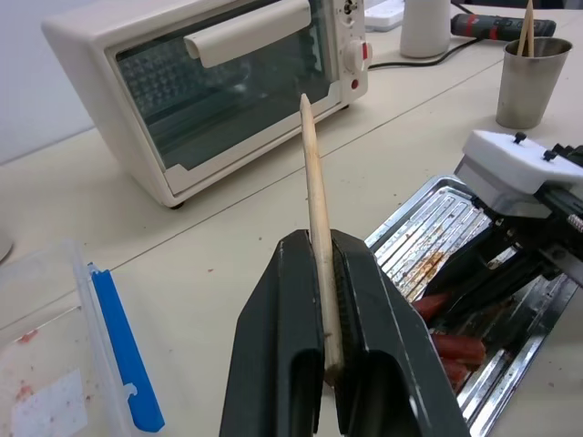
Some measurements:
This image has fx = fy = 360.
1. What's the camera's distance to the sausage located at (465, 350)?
21.4 cm
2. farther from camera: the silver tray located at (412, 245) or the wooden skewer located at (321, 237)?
the silver tray
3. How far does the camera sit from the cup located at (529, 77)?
36.7 cm
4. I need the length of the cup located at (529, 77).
9.6 cm
